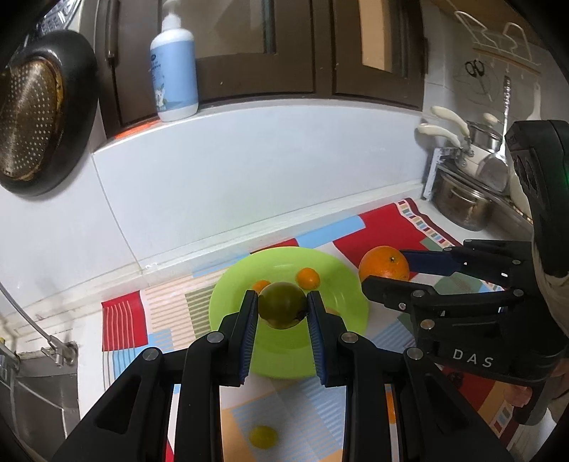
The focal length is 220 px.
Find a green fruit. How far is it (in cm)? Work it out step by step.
Pixel: (281, 300)
Edges: (282, 281), (282, 328)
Span in the image = 328 - 281 = 47 px
True span ≈ 2.6 cm
Depth = focal length × true span / span in the image = 220 × 2.6 / 47 = 12.2 cm
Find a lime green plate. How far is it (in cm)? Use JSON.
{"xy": [281, 353], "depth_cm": 23.9}
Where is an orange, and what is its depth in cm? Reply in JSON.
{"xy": [384, 260], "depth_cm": 14.3}
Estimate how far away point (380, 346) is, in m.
0.24
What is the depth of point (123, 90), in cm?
19.5
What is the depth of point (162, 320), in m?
0.28
